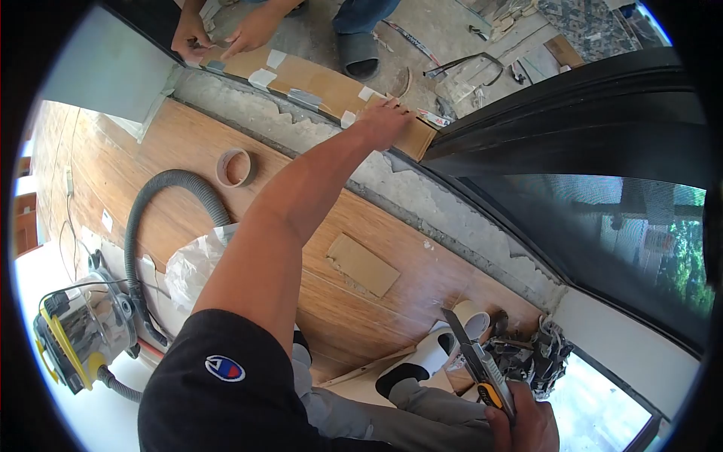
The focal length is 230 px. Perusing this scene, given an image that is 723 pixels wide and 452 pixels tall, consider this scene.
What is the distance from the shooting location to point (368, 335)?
54.7cm

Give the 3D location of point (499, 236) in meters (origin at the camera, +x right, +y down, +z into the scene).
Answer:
(0.388, 0.010, 0.605)

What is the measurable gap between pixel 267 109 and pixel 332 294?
0.474 meters

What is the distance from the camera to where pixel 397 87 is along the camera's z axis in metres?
0.597

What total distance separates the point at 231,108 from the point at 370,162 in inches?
15.44

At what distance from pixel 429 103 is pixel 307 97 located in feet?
1.275

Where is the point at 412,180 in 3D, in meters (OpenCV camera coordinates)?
(0.107, -0.126, 0.544)

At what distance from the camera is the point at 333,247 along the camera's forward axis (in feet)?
1.623

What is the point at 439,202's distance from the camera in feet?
1.844

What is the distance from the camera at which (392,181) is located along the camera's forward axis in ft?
1.760

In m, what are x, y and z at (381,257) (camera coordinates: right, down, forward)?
(0.030, 0.056, 0.523)

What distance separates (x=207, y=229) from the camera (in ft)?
1.450

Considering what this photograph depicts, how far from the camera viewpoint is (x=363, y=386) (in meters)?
0.548

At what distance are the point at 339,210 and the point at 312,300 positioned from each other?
22.0 cm

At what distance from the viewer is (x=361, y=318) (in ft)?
1.787

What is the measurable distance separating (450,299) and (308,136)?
1.777 feet

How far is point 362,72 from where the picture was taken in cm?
54.3
